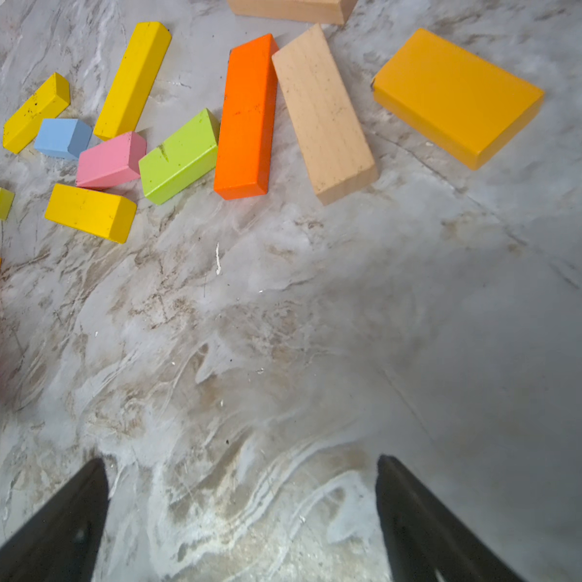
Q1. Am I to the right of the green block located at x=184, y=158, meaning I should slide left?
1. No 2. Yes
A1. 2.

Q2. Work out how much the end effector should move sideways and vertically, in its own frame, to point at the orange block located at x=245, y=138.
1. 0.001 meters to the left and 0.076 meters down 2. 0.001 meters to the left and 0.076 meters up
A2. 2.

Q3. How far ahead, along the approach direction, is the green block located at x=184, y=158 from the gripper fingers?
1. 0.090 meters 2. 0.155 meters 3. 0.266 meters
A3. 2.

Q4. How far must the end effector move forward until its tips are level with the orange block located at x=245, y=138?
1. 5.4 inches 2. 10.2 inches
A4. 1.

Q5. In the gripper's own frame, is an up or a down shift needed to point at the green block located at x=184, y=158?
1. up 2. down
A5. 1.

